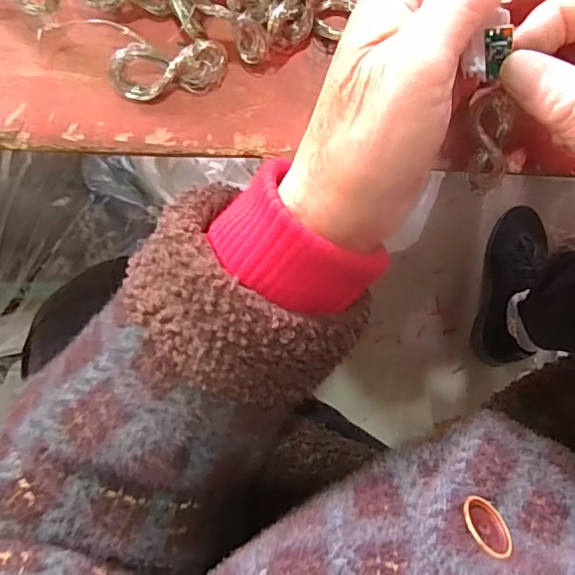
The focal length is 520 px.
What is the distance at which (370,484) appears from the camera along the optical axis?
0.232m

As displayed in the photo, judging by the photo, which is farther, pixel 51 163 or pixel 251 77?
pixel 51 163

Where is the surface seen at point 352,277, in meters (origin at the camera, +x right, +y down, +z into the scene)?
(0.027, -0.005, 0.206)

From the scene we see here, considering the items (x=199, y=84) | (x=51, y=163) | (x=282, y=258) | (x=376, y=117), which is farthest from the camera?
(x=51, y=163)

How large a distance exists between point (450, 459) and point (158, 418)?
11.8 centimetres

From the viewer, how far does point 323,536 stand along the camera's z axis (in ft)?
0.680

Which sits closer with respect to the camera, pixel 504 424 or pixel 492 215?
pixel 504 424

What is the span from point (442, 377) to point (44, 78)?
675 millimetres

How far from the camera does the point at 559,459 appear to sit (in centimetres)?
23.6

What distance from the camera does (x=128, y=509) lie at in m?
0.240

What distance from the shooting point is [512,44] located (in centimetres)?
16.2

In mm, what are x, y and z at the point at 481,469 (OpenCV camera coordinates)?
(83, 75, 219)

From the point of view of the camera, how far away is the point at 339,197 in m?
0.171

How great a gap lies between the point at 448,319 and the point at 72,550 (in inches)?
24.11

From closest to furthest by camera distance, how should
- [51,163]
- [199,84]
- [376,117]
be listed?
[376,117] < [199,84] < [51,163]

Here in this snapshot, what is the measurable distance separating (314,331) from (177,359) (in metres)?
0.050

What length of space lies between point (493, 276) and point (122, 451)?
1.969 ft

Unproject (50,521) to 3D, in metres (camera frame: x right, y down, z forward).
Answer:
(-0.089, 0.090, 0.245)

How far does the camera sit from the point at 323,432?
356mm

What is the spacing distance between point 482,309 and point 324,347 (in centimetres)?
57.8

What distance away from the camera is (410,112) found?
0.154 metres

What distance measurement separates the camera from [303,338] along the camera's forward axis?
0.653 feet

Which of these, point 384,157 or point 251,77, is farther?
point 251,77
